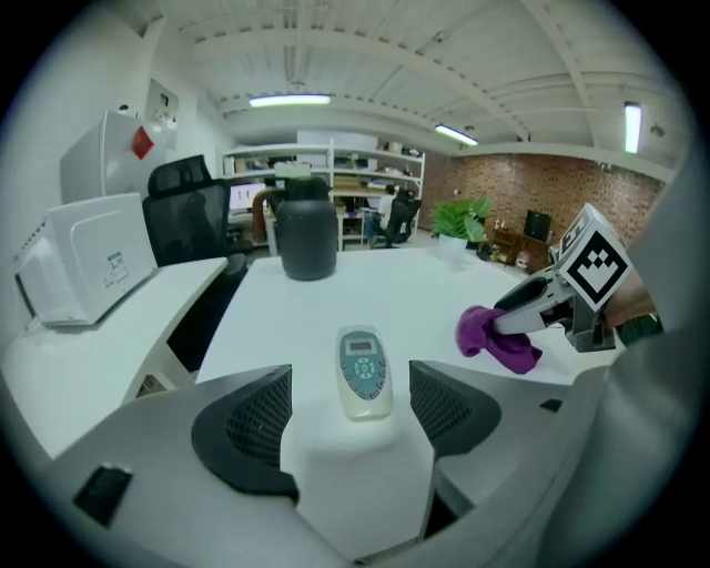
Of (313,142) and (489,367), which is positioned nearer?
(489,367)

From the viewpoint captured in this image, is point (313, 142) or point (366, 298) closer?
point (366, 298)

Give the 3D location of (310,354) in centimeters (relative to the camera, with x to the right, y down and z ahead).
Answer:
(-5.4, 9.5, 20.3)

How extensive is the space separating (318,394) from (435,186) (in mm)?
5978

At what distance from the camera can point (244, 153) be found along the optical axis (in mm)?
2136

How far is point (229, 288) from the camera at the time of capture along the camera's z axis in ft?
1.57

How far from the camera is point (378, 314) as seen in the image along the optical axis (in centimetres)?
27.9

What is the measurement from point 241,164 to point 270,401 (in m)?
3.36

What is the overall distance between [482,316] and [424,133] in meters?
4.75

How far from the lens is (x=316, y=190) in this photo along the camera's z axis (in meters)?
0.31

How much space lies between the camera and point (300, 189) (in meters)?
0.30

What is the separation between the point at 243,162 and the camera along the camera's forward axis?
6.983 ft

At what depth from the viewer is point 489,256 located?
3.04 m

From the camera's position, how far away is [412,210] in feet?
7.55

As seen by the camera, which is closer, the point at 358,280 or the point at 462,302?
the point at 462,302

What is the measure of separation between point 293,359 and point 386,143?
3715 mm

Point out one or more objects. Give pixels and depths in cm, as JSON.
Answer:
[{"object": "remote", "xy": [363, 373], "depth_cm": 15.8}]

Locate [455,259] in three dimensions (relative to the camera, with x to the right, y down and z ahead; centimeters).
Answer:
(34.9, -7.4, 51.5)
